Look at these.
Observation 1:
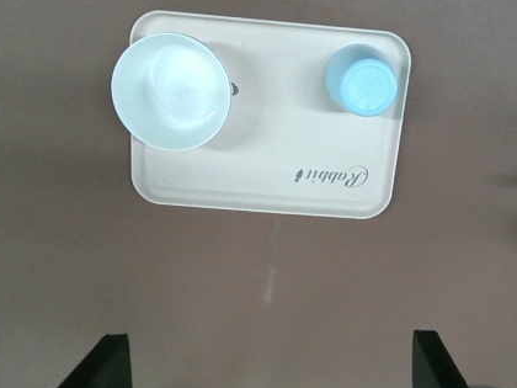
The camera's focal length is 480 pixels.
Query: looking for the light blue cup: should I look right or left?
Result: Right.
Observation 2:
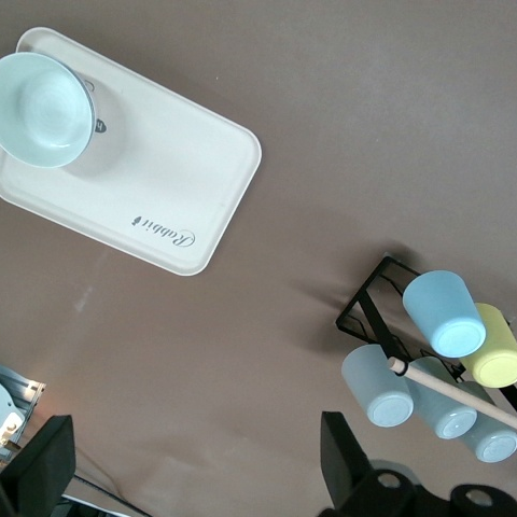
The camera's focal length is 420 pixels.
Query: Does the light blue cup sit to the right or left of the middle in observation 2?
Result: Right.
